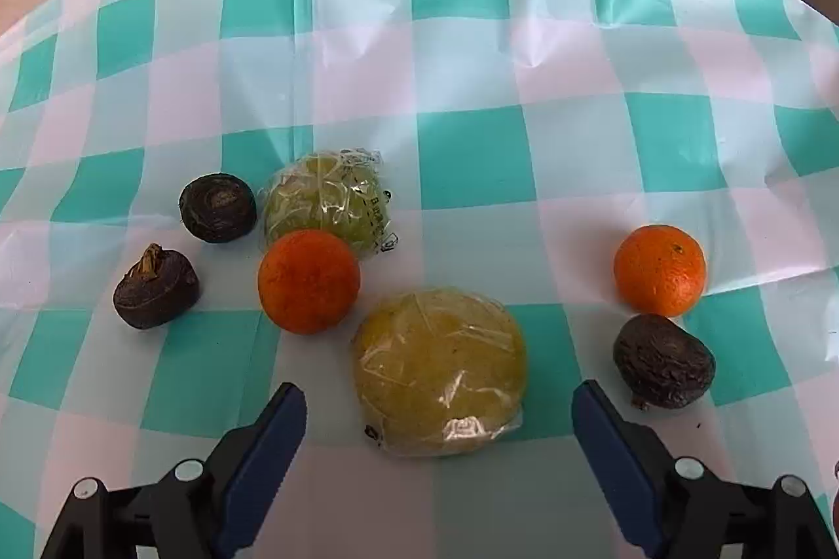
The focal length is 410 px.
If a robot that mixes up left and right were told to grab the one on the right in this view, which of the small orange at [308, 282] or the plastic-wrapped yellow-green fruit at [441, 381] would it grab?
the small orange

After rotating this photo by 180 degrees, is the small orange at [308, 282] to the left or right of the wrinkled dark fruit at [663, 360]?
right

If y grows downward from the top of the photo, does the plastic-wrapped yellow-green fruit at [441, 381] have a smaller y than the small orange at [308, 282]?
no

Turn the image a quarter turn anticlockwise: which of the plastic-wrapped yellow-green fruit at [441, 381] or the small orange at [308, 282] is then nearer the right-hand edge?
the plastic-wrapped yellow-green fruit

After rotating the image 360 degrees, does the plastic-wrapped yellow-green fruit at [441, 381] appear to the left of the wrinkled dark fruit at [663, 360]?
yes

